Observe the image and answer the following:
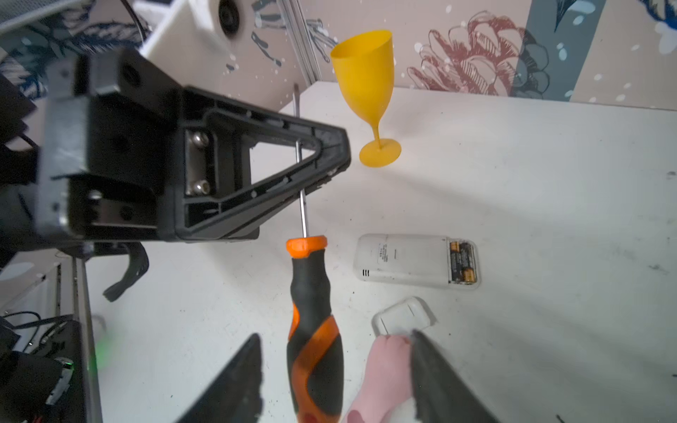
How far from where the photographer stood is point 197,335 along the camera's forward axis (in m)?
0.305

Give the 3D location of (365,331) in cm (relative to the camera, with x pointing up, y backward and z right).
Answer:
(-12.3, -25.1, 3.0)

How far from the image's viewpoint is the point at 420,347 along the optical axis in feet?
0.275

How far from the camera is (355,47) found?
1.120ft

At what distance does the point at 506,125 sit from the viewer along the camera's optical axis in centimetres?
37.7

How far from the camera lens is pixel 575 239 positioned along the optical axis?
0.246m

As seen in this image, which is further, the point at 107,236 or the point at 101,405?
the point at 101,405

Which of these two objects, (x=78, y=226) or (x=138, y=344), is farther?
(x=138, y=344)

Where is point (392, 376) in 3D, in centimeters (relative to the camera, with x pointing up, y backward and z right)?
(-12.6, -18.9, 4.4)

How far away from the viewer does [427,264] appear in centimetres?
25.9

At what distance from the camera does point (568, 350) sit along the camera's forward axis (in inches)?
7.70

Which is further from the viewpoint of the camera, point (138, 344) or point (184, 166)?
point (138, 344)

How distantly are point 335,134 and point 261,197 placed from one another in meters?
0.043

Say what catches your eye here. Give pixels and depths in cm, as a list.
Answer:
- battery cover [403,316]: 24.8 cm
- remote [399,262]: 27.0 cm
- screwdriver [315,311]: 10.3 cm

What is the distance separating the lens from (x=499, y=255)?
259 mm

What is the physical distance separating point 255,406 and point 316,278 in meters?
0.048

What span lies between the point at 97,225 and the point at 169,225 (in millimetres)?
21

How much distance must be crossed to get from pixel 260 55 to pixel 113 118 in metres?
0.680
